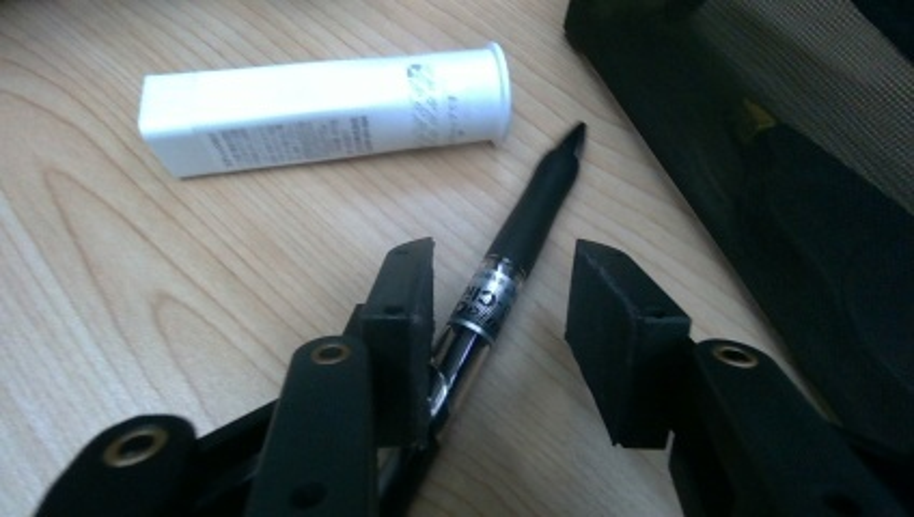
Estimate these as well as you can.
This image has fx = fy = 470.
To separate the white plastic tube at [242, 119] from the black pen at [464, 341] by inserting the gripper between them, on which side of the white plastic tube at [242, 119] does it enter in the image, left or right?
Right
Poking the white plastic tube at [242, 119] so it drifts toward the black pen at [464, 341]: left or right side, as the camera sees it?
Left
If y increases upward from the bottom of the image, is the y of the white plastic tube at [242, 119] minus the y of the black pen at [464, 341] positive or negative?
Positive
